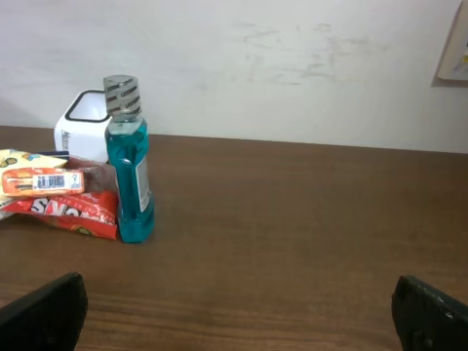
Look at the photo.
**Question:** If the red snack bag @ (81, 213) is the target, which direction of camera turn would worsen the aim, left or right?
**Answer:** Right.

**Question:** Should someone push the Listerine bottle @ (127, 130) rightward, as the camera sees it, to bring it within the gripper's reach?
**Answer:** Yes.

